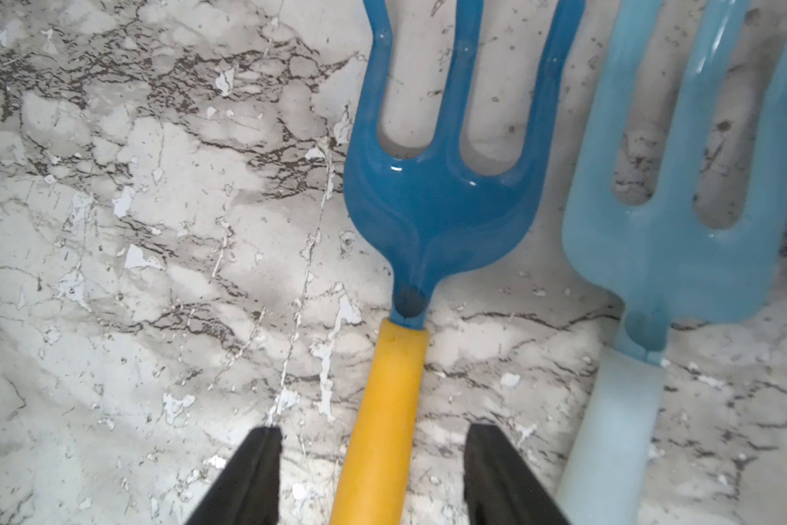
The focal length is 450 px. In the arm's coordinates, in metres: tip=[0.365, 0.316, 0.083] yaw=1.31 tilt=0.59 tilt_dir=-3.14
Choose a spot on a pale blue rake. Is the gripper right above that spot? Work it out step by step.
Pale blue rake: pixel (684, 194)
Going straight down, the gripper lands at: (389, 384)
Gap right in the image ≈ 0.096 m
Gap up in the image ≈ 0.060 m
Image right, in the arm's axes = (cos(yaw), sin(yaw)) = (cos(1.31), sin(1.31)) = (0.258, 0.966)
Image up, in the arm's axes = (-sin(yaw), cos(yaw)) = (-0.966, 0.258)
Move = gap right × image right + gap up × image up = 0.096 × (0.258, 0.966) + 0.060 × (-0.966, 0.258) = (-0.033, 0.108) m
New position = tip + move = (0.365, 0.316) + (-0.033, 0.108) = (0.332, 0.424) m
Distance to move = √((-0.033)² + 0.108²) = 0.113 m
Lined up (within 0.02 m)? 0.113 ≥ 0.02, so no
